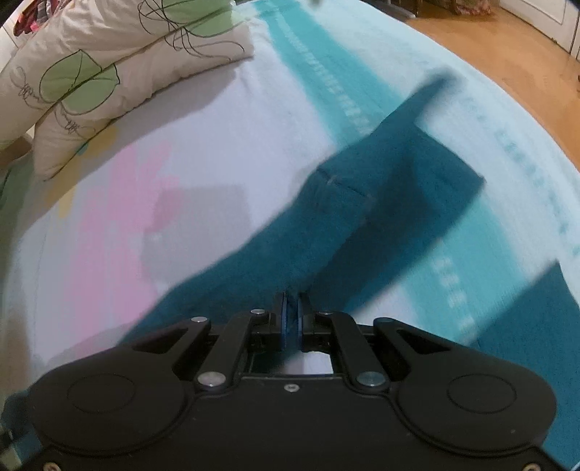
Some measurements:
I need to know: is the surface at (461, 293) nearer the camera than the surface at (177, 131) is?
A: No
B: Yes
B

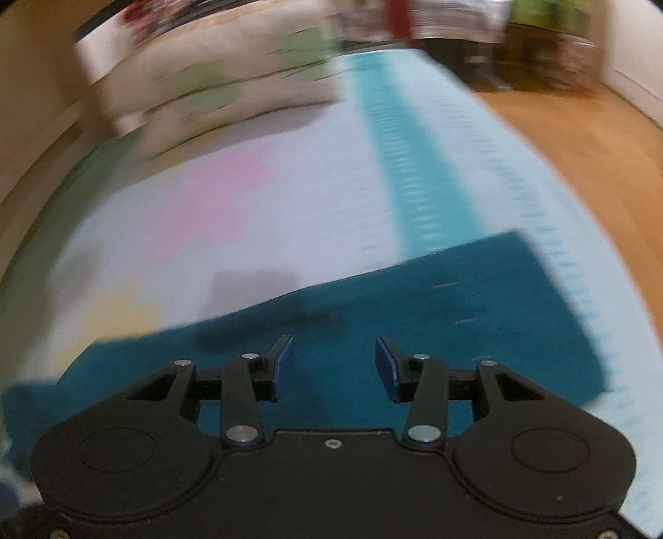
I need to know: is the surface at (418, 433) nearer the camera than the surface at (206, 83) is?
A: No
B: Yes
B

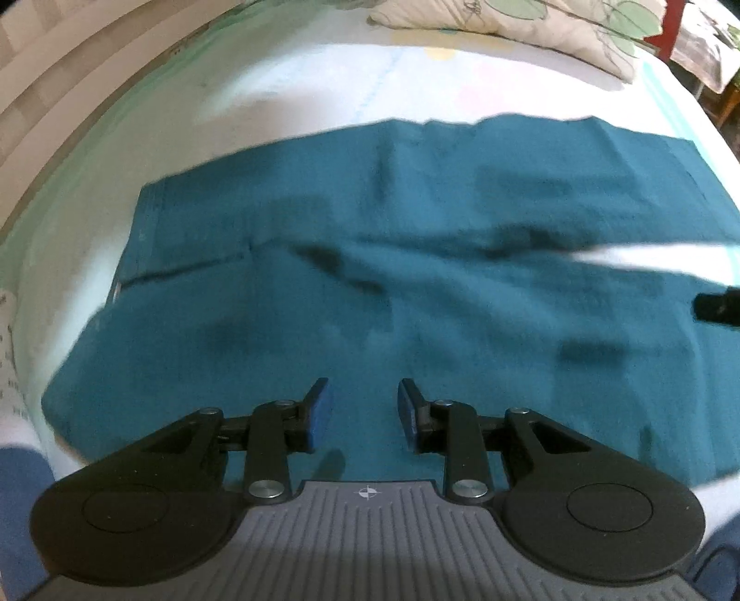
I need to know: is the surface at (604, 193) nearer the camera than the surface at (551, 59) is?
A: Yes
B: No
A

